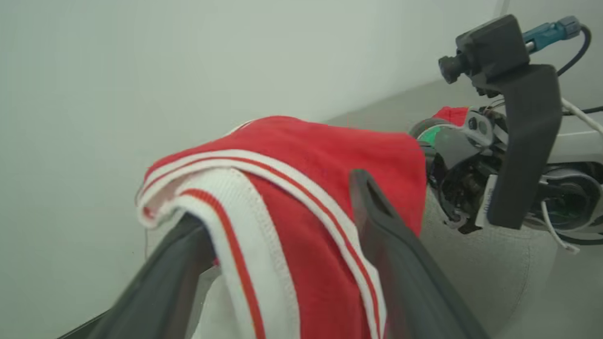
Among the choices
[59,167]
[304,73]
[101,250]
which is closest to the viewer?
[59,167]

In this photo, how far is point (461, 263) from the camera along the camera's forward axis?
0.494 meters

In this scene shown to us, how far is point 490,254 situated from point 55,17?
71.6 cm

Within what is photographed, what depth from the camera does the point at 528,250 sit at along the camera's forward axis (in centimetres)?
47.0

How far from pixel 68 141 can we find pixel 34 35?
0.151m

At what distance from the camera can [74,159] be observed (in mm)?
438

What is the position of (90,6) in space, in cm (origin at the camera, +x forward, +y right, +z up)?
(37.6, -28.5, 22.1)

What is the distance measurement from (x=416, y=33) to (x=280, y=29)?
2.086 feet

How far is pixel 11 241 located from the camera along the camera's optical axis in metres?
0.415

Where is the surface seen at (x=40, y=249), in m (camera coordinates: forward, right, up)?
(0.452, -0.426, -0.132)

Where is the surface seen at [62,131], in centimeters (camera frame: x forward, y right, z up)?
(41.2, -35.3, 5.6)

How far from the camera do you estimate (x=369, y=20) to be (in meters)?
0.813

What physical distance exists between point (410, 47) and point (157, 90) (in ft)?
2.925

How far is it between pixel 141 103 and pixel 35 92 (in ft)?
0.469

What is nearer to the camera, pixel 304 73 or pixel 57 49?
pixel 57 49

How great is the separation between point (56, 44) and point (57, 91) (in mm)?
64

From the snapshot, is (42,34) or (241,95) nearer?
(42,34)

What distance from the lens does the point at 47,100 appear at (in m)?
0.384

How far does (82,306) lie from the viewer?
1.791ft

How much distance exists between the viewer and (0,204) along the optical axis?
38.8 centimetres

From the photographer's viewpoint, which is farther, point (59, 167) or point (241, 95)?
point (241, 95)

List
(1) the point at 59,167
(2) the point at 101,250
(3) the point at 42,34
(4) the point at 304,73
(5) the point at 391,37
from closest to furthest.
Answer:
(3) the point at 42,34 → (1) the point at 59,167 → (2) the point at 101,250 → (4) the point at 304,73 → (5) the point at 391,37

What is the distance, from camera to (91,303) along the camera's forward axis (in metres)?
0.559
